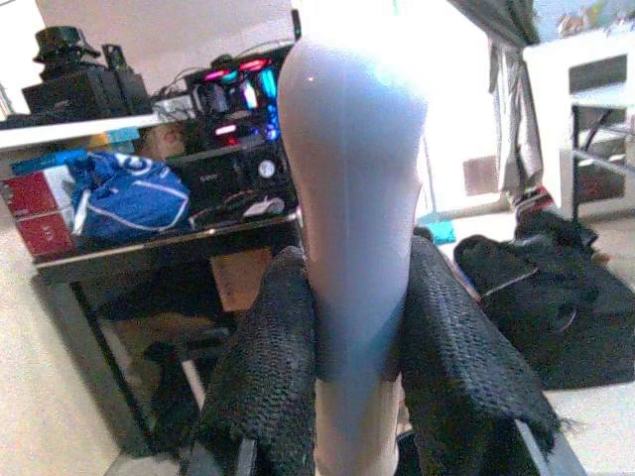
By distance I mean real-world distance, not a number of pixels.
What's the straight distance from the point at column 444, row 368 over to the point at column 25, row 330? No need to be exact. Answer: 117 cm
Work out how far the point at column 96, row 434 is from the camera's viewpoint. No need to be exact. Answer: 107 cm
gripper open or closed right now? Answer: It's closed around a white object, with a black-wrapped finger on each side.
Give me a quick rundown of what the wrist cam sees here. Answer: A smooth white object with a rounded, bulbous top stands upright between two fingers wrapped in black woven material. Behind it on the left is a dark desk with a computer showing colored lights, a blue fabric item and some boxes. On the right there's a pile of dark items near a gray curtain and a bright window area.
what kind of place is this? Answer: A cluttered room with a desk
